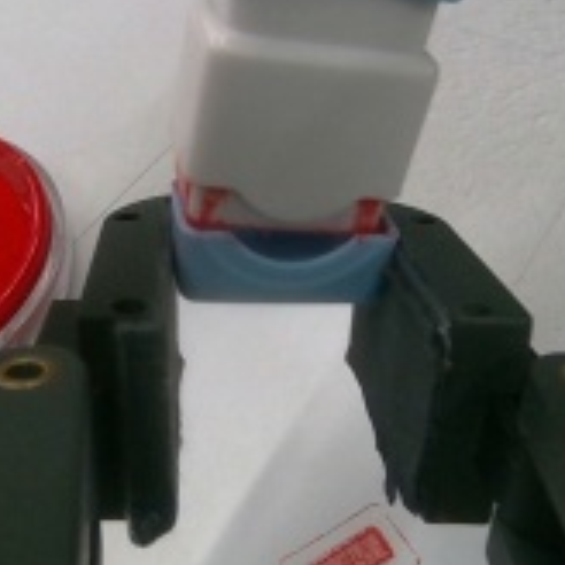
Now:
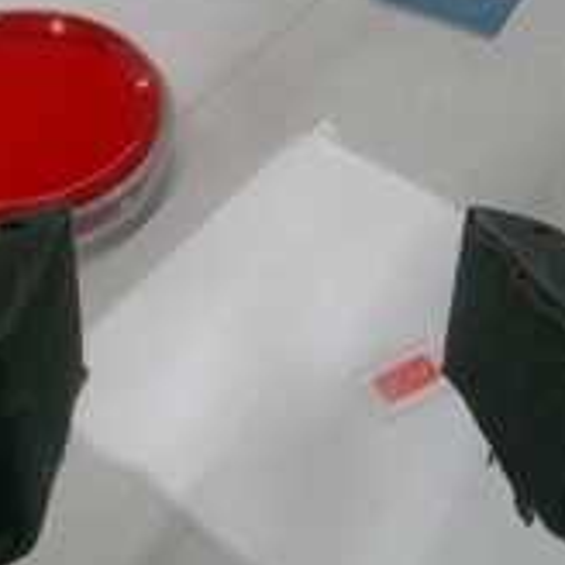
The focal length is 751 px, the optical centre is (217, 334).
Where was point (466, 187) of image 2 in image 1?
hidden
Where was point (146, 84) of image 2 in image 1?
[33, 195]
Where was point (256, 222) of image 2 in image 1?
hidden
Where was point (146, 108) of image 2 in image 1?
[35, 227]
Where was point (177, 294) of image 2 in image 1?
hidden
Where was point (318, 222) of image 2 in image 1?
[245, 351]
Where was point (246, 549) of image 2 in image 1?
out of view
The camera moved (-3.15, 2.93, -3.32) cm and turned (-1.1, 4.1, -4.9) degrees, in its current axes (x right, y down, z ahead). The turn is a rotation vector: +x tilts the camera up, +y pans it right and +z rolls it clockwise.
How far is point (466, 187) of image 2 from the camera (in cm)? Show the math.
In image 1: hidden, so can't triangulate
Depth by eye ≈ 20.1 cm
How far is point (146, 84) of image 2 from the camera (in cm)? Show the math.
In image 1: (33, 195)
Lens distortion: small
Corrected for the turn = (33, 195) rotated by (1.1, -4.1, 4.9) degrees = (-12, 159)
Parallax in x = -12 − 146 = -158 px
Pixels from centre = -12 − 217 = -229 px
Depth = (focal length × move right − pixels from centre × move ahead) ÷ parallax = (751 × (-3.15) − (-229) × (-3.32)) ÷ (-158) = (-2365.65 − 760.28) ÷ (-158) = -3125.93 ÷ (-158) = 19.8 cm
